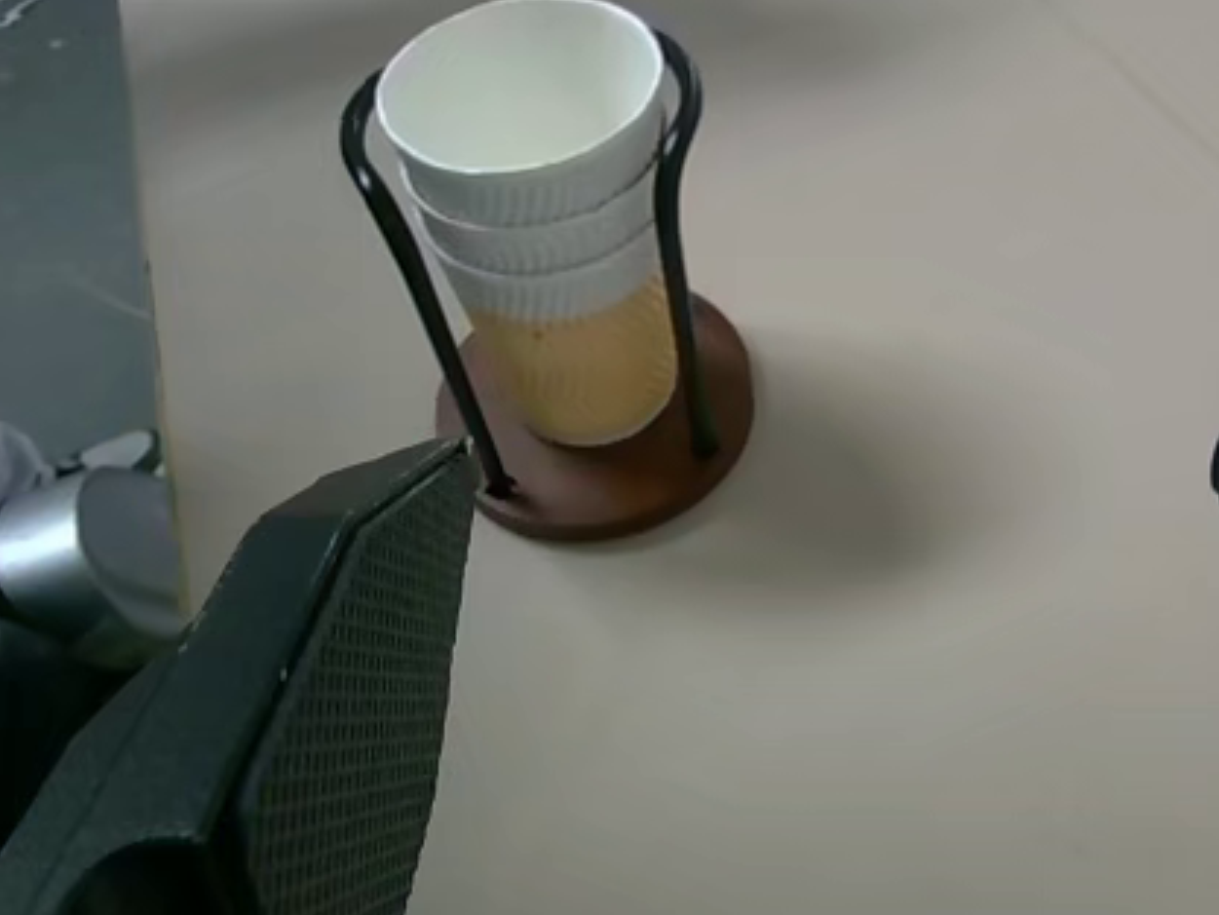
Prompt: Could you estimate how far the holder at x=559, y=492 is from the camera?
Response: Maybe 35.5cm.

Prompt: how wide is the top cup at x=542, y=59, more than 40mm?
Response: Yes.

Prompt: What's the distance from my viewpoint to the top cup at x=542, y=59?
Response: 29.6cm from the camera.

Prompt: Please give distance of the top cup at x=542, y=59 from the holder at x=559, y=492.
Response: Just about 13.2cm.

